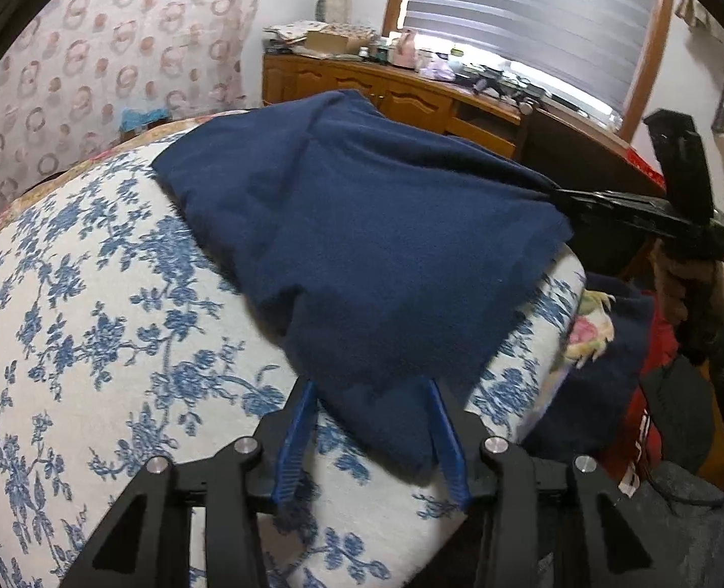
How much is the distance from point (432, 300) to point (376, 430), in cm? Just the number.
6.7
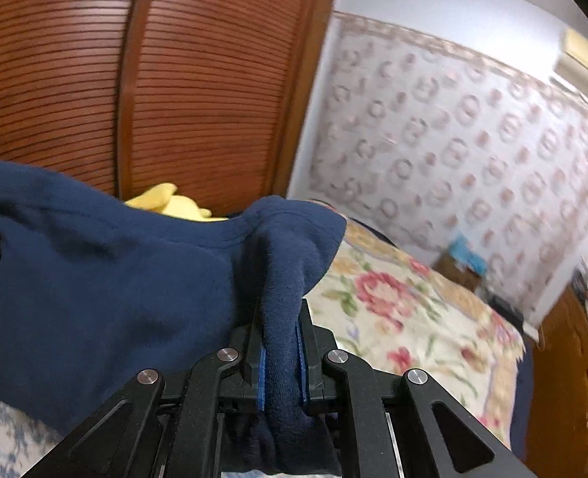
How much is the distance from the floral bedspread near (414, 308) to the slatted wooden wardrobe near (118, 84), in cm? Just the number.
124.0
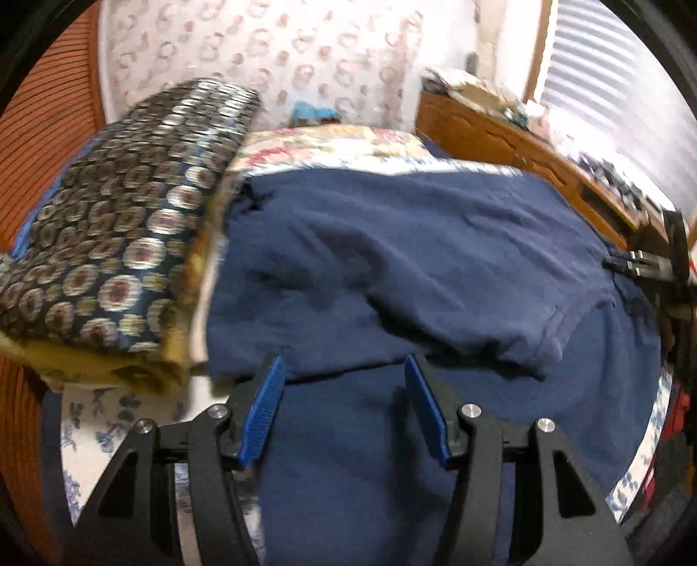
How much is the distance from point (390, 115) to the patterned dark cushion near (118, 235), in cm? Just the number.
224.6
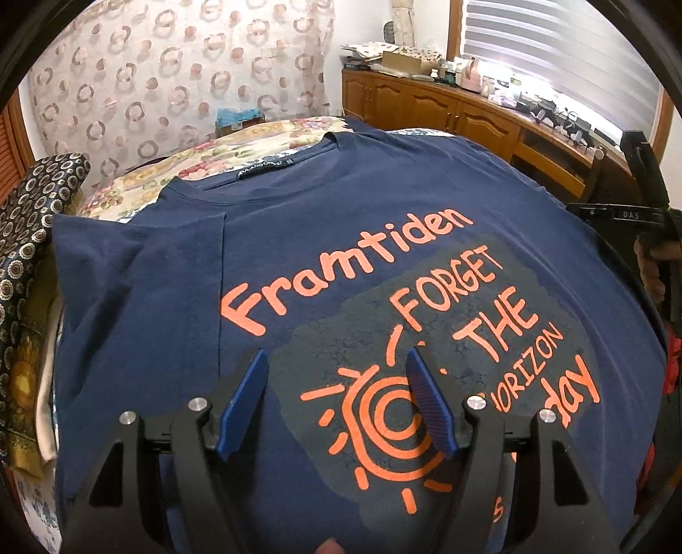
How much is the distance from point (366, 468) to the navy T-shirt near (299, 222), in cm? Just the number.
16.0
